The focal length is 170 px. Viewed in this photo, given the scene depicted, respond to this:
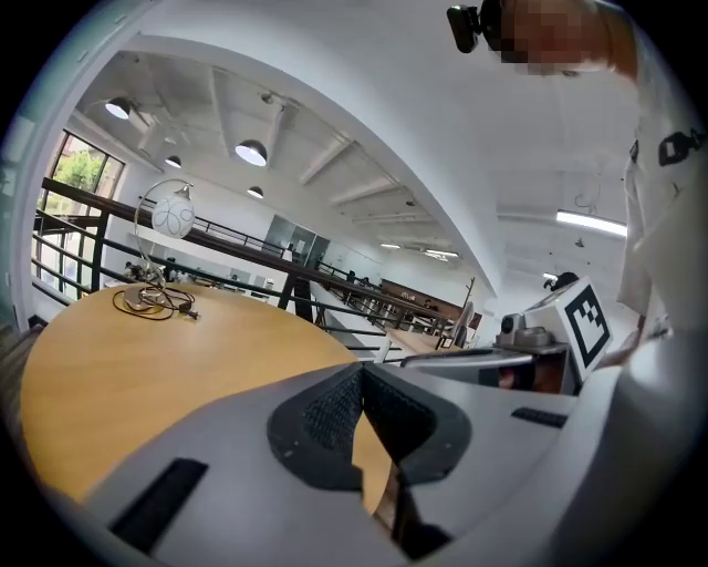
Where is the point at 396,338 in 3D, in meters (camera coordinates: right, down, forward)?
(0.316, 0.447, 1.264)

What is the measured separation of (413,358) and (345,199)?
600.9 cm

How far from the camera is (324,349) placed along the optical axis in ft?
2.133

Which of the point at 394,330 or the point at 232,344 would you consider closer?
the point at 232,344

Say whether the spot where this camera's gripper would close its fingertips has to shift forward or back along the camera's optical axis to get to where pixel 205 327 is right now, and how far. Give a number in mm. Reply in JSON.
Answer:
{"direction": "forward", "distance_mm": 308}

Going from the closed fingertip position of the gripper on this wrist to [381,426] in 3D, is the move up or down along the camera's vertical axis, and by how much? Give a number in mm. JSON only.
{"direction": "down", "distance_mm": 34}

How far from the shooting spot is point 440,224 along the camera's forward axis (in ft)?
6.862

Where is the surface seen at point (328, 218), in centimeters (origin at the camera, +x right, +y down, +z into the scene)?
(-116.0, -257.3, 646.9)

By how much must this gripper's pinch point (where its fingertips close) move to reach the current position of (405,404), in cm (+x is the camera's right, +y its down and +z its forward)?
(1.4, 0.3, -4.5)

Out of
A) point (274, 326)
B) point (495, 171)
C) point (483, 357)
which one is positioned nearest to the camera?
point (483, 357)

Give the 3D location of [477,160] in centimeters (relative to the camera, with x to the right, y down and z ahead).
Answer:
(180.6, -183.0, 183.5)

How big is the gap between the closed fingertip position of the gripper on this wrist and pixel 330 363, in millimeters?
525

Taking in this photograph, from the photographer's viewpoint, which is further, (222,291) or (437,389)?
(222,291)

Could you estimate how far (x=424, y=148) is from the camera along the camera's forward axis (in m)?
1.418

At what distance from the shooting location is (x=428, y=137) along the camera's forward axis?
141.1 cm

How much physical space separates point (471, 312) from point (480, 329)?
11.434 ft

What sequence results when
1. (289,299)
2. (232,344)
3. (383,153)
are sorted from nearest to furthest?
1. (232,344)
2. (289,299)
3. (383,153)

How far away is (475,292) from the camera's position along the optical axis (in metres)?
4.951

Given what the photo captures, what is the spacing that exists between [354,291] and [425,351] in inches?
28.80

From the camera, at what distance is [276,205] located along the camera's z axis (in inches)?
214.09

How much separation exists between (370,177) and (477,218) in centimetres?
296.9

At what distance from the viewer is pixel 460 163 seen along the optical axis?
178.1 cm

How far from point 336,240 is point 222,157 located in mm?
5133

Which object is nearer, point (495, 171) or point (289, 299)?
point (289, 299)

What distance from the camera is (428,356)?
133mm

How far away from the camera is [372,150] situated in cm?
126.0

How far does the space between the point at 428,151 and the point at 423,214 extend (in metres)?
3.293
